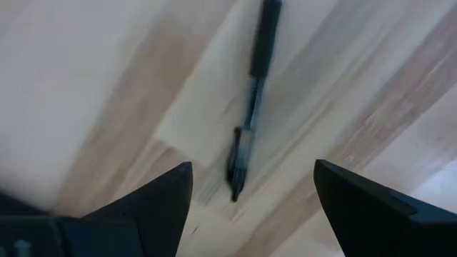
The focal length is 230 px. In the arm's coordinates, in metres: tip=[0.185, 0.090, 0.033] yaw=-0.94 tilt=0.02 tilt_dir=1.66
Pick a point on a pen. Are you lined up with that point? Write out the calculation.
Pen: at (249, 107)
Going straight down, the gripper lands at: (247, 136)
Gap right in the picture: about 0.001 m
Gap up in the picture: about 0.019 m
Picture right, in the arm's axes = (cos(yaw), sin(yaw)) = (cos(-0.94), sin(-0.94)) = (0.590, -0.808)
Picture up, in the arm's axes = (-sin(yaw), cos(yaw)) = (0.808, 0.590)
Move = gap right * picture right + gap up * picture up = 0.001 * (0.590, -0.808) + 0.019 * (0.808, 0.590) = (0.016, 0.010) m
New position = tip + move = (0.185, 0.090) + (0.016, 0.010) = (0.201, 0.100) m
Distance to move = sqrt(0.016^2 + 0.010^2) = 0.019 m
Lined up (within 0.02 m)? 0.019 < 0.02, so yes
